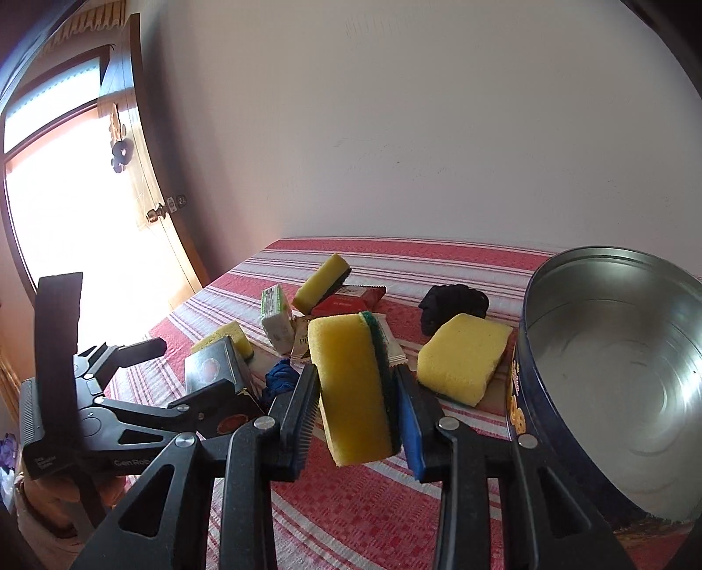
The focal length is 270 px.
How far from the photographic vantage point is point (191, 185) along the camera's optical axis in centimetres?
79.1

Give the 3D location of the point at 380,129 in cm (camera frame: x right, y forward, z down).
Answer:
(4.3, 38.3, -28.4)

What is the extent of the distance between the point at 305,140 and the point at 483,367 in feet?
1.684

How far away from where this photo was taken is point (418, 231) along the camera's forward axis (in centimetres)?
46.7

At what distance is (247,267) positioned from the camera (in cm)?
55.6

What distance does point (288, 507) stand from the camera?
0.437ft

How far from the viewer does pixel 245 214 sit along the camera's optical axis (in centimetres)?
71.4

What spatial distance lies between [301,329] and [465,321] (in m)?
0.151

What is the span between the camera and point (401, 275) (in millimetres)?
358

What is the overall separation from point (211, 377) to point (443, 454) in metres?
0.181

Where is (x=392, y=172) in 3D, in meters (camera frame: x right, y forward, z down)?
(0.064, 0.423, -0.219)

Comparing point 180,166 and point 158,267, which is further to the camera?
point 158,267

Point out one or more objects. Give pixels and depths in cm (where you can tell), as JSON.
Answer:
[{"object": "round metal tin", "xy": [614, 368]}, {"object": "yellow sponge", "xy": [349, 390], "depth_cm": 10.0}]

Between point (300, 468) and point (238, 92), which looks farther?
point (238, 92)

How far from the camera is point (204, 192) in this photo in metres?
0.774

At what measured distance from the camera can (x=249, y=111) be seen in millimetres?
490

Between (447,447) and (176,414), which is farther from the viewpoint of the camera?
(176,414)

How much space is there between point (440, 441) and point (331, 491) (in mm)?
112
